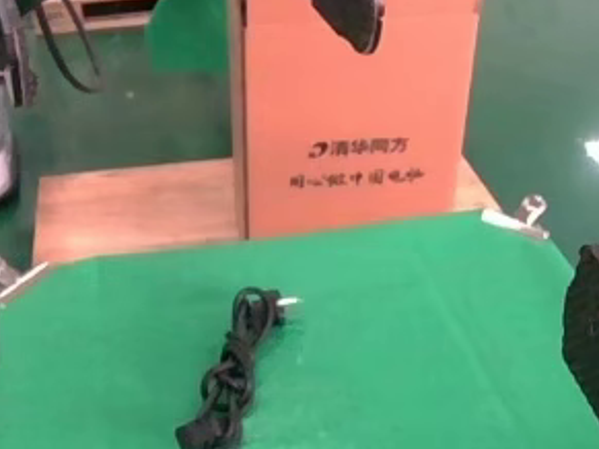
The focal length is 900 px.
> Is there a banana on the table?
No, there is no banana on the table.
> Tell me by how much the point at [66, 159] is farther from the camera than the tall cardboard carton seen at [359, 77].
approximately 2.9 feet
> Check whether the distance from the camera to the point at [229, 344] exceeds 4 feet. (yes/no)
no
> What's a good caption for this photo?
Bundled black cord near a cardboard box
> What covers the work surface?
The work surface is covered with a green cloth or mat.
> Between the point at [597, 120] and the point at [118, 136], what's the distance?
approximately 4.5 feet
